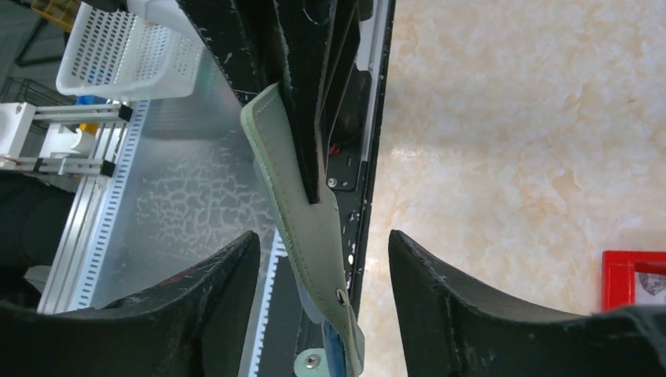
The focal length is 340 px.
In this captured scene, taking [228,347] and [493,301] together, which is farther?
[228,347]

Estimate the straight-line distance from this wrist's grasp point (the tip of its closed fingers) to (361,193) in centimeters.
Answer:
35.4

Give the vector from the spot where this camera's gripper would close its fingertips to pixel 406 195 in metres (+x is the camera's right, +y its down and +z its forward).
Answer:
(0.107, -0.014, 0.332)

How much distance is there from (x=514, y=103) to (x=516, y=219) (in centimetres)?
16.3

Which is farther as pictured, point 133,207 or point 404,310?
point 133,207

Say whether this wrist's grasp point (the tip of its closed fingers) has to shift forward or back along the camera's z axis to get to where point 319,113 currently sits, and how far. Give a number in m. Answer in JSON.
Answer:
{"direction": "back", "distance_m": 0.030}

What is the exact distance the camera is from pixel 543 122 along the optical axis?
448 millimetres

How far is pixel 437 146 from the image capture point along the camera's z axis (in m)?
0.48

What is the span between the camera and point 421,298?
9.4 cm

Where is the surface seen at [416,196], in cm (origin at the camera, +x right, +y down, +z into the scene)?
(11.7, 0.8, 47.6)

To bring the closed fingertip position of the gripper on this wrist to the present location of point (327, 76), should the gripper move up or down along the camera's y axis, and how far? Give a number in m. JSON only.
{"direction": "up", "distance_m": 0.059}

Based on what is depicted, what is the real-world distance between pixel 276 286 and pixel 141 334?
46.5 cm

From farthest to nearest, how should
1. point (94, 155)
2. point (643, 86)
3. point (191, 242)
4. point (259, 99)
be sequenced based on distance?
point (94, 155), point (191, 242), point (643, 86), point (259, 99)

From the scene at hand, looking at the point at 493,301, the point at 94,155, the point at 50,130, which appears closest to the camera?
the point at 493,301

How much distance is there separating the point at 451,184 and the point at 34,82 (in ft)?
9.51

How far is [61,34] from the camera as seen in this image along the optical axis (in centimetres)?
230.5

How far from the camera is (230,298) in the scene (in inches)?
3.91

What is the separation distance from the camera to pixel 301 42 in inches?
3.90

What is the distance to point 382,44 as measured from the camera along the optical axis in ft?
1.83

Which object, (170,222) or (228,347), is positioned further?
(170,222)

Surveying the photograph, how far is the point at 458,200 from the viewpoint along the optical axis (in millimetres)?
456

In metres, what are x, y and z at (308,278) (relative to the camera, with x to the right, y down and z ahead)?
(-0.008, 0.028, 0.108)

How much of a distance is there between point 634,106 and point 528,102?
118 millimetres

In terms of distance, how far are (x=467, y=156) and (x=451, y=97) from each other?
9.5 centimetres

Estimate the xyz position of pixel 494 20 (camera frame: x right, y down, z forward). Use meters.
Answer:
(0.243, -0.256, 0.507)

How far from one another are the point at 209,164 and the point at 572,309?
1.860ft

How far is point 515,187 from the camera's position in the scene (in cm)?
43.8
